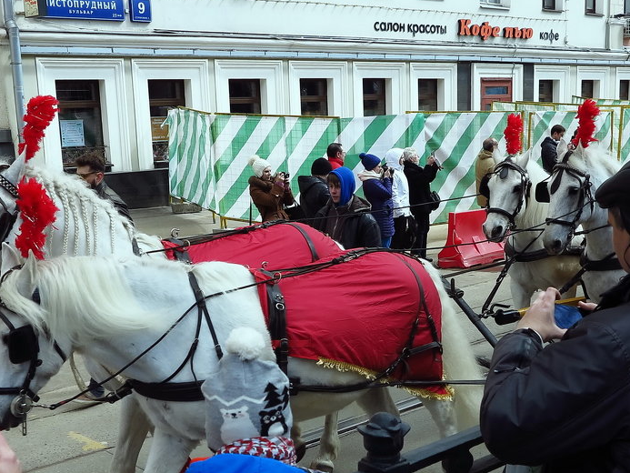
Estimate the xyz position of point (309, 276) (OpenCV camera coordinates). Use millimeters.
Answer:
(-26, 207, 4070)

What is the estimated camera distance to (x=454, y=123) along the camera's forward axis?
15.3m

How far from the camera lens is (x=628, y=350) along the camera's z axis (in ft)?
5.75

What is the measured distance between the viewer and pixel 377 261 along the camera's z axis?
429 cm

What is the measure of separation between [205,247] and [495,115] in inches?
454

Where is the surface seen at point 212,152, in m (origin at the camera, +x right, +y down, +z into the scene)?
(-1.76, -1.45, 14.01)

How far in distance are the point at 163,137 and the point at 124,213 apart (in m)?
13.0

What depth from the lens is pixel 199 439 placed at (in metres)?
3.68

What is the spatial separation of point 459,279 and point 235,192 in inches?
174

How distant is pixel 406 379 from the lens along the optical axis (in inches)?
165

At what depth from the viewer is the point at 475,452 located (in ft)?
18.5

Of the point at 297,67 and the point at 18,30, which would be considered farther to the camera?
the point at 297,67

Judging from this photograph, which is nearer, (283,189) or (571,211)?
(571,211)

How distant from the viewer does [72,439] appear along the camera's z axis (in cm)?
614

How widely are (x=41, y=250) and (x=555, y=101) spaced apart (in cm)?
2353

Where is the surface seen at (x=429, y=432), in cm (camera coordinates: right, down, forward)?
(87, 148, 592)

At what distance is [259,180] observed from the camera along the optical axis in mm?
9972

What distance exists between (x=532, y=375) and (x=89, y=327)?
2.16 m

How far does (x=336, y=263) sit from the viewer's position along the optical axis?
13.8 feet

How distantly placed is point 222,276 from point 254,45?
50.7 ft

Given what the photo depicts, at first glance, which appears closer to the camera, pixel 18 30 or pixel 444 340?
pixel 444 340

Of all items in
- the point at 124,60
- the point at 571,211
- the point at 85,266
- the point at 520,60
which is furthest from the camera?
the point at 520,60

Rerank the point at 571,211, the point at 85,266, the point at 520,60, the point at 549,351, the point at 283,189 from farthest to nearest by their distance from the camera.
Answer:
the point at 520,60, the point at 283,189, the point at 571,211, the point at 85,266, the point at 549,351
